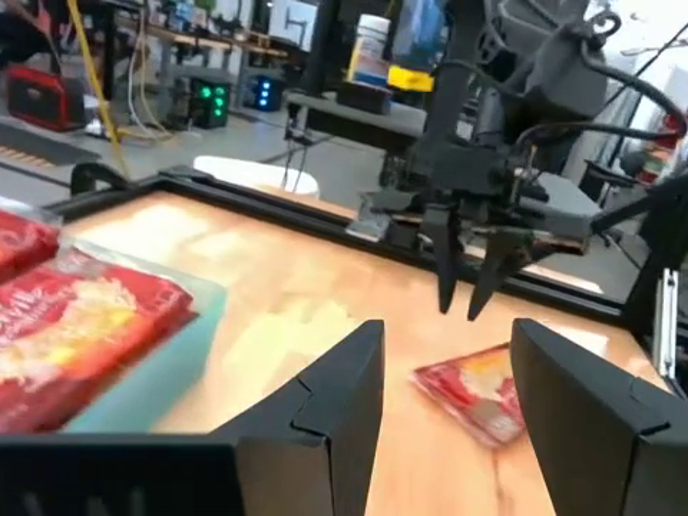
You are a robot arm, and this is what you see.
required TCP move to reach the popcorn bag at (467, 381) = 4.9 cm right / 20.0 cm down / 27.7 cm forward.
